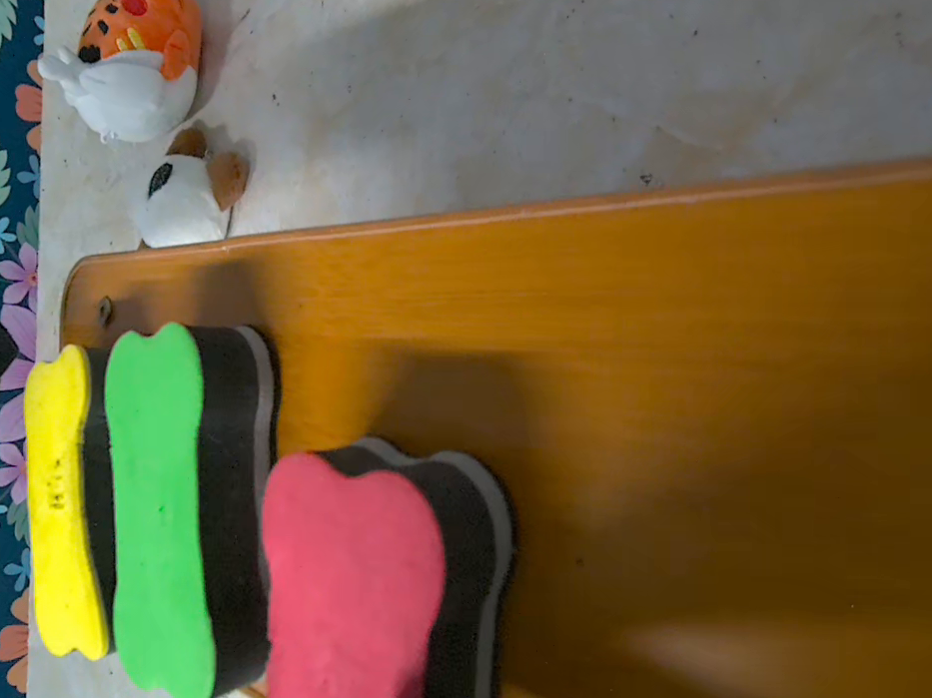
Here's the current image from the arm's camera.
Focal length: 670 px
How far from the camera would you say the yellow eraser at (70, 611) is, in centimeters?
It's about 16.4 centimeters away.
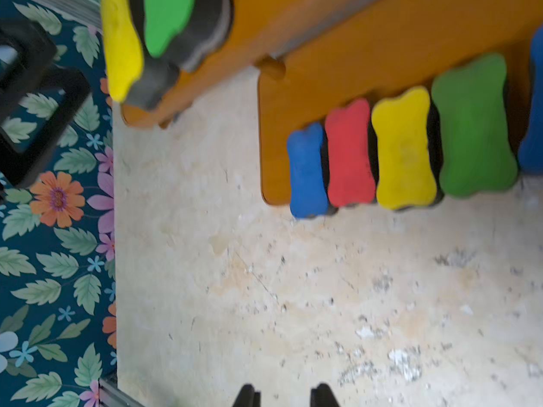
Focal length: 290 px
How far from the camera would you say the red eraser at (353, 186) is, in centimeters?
It's about 20.8 centimeters away.
